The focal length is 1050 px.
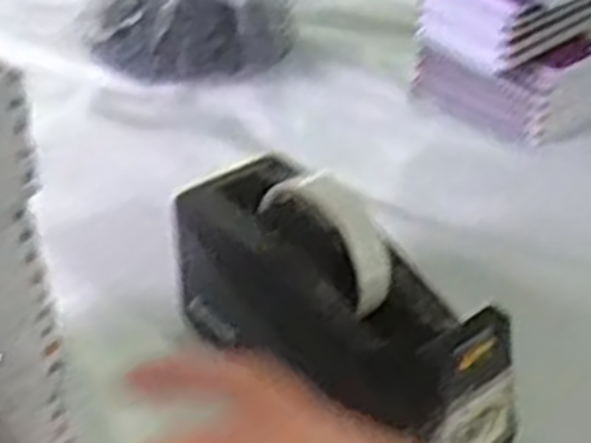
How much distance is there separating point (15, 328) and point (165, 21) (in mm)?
395

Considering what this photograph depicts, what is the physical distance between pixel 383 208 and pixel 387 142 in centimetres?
7.8

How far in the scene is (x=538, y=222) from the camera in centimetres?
75.3

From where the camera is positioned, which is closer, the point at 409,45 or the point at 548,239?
the point at 548,239

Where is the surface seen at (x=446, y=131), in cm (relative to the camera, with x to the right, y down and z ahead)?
(11.5, -6.9, 79.6)

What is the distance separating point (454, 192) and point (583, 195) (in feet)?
0.33

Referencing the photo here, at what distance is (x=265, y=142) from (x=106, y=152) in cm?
11.7

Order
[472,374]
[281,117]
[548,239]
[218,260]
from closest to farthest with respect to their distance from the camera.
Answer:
1. [472,374]
2. [218,260]
3. [548,239]
4. [281,117]

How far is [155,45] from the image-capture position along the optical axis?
83.9cm

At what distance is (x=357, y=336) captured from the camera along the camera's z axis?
0.52m

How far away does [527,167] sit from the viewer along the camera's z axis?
0.77 m

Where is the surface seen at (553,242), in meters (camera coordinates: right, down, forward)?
(0.186, 0.015, 0.750)

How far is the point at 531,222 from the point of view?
75.2cm

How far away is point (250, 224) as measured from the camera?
566 millimetres

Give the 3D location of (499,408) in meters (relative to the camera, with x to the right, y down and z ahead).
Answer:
(0.102, 0.093, 0.519)

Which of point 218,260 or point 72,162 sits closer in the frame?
point 218,260

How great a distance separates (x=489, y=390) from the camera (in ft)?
1.67

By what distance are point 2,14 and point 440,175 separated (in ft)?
1.46

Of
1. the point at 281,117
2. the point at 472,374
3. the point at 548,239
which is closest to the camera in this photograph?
the point at 472,374

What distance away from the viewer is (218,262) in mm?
578

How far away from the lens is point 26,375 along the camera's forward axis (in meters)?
0.50

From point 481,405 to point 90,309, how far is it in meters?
0.26

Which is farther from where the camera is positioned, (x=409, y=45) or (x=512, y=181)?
(x=409, y=45)
